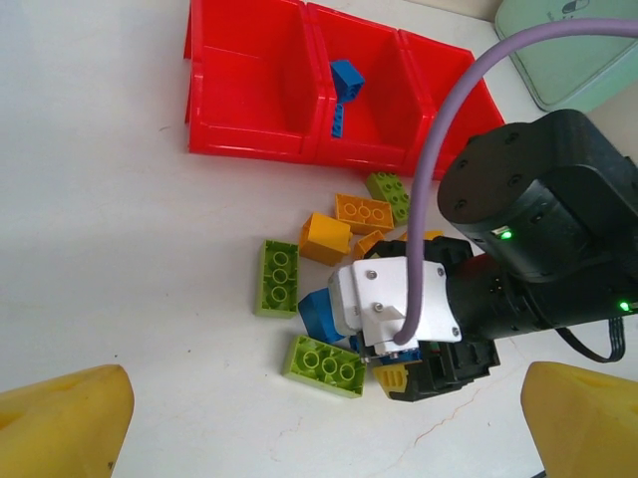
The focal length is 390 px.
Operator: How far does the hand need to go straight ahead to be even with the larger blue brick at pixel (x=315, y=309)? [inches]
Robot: ~7.6 in.
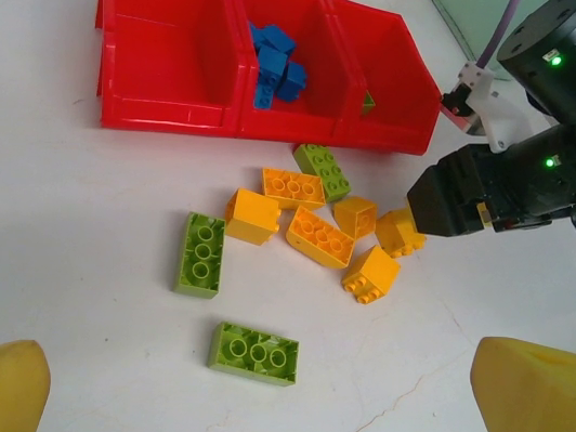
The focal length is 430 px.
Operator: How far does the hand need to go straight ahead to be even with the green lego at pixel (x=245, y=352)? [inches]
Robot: ~6.3 in.
